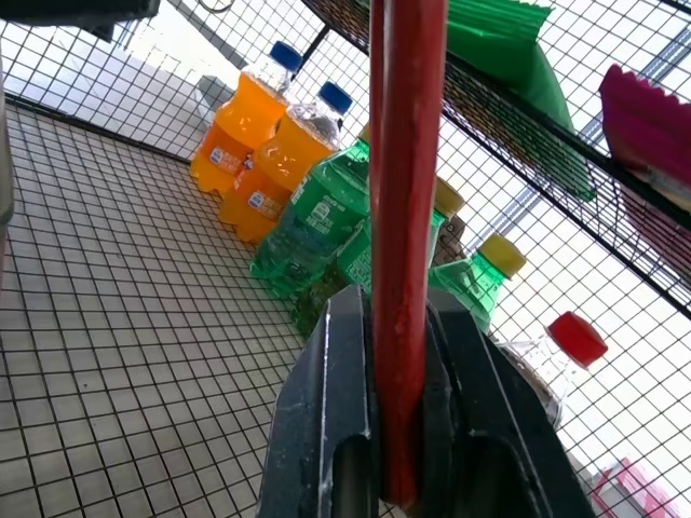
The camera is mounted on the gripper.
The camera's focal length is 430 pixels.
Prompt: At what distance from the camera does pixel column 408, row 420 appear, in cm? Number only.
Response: 6.2

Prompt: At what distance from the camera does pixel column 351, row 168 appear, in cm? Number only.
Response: 33.5

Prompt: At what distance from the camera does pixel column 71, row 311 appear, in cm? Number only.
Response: 22.6

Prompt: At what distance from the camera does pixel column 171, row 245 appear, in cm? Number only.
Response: 33.1

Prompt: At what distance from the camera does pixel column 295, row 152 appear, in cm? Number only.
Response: 37.3

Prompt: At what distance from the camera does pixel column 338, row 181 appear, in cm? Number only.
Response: 33.3

